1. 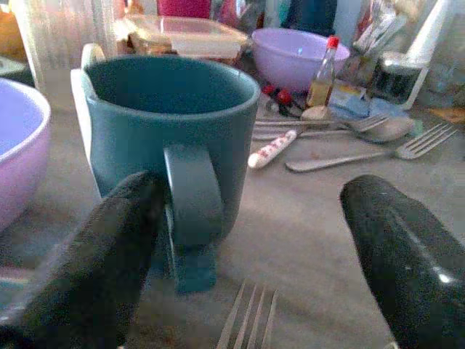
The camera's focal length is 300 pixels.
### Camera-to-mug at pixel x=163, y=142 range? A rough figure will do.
4 inches

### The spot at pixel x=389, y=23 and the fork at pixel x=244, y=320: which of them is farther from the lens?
the spot at pixel x=389, y=23

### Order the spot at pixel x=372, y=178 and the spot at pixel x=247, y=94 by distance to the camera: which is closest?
the spot at pixel x=372, y=178

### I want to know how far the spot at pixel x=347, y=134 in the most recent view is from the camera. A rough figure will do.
12 inches

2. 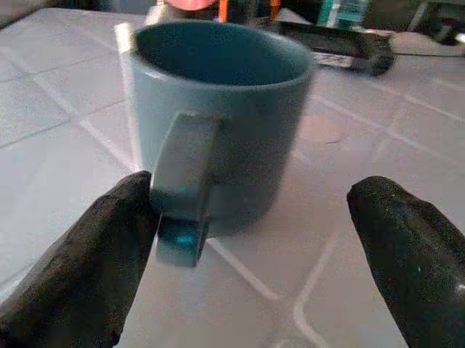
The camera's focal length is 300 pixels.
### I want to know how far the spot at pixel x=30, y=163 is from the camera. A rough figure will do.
7 inches

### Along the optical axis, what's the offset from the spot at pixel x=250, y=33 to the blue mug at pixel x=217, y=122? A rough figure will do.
-2 inches

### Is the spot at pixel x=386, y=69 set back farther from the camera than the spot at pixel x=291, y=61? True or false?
true

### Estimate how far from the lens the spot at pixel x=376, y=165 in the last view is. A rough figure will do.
9 inches

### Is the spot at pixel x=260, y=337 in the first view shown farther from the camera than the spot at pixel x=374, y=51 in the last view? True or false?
false

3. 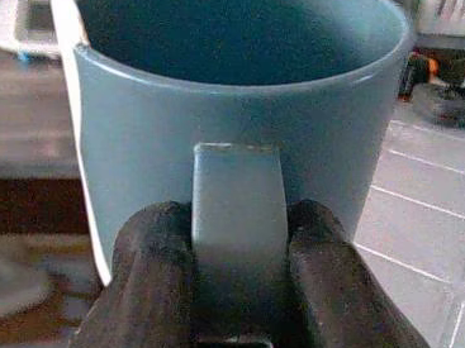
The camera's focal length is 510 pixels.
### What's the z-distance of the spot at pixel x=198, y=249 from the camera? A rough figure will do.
3 inches

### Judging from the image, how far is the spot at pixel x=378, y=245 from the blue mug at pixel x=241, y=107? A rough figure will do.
11 inches

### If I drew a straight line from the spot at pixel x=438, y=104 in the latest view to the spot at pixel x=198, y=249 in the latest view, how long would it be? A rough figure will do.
23 inches

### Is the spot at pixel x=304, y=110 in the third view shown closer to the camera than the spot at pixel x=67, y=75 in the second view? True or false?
true

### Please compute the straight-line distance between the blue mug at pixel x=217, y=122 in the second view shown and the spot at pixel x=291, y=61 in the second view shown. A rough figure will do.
3 inches

